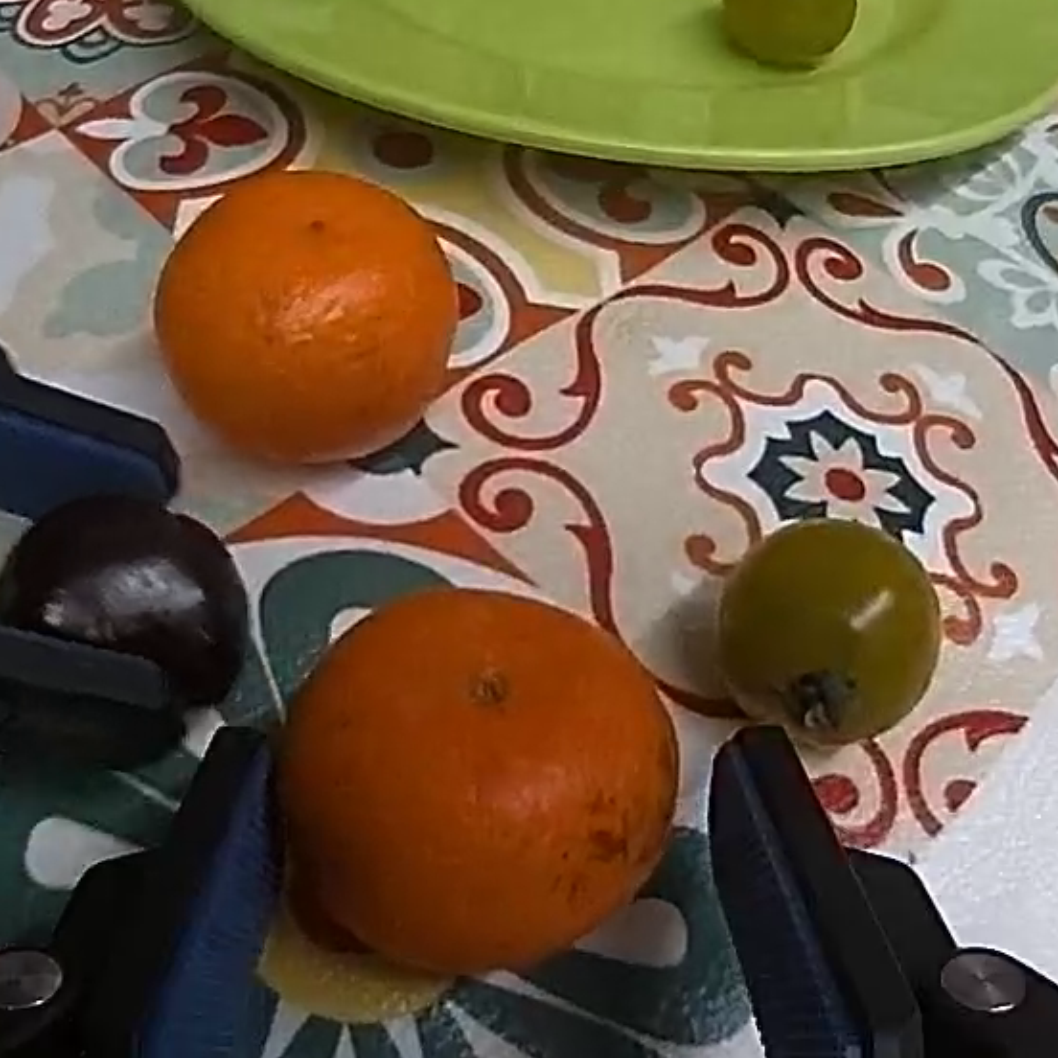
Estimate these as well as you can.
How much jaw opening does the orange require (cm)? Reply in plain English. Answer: 3.9 centimeters wide.
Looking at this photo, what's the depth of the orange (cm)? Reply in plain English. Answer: 14.1 centimeters, roughly.
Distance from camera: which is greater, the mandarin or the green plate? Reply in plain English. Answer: Looks like the green plate.
